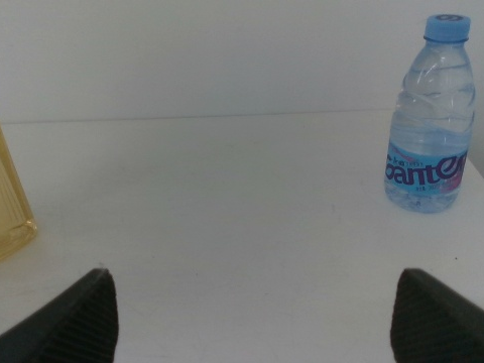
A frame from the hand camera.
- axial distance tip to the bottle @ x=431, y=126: 26.1 centimetres.
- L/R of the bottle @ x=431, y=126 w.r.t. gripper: Right.
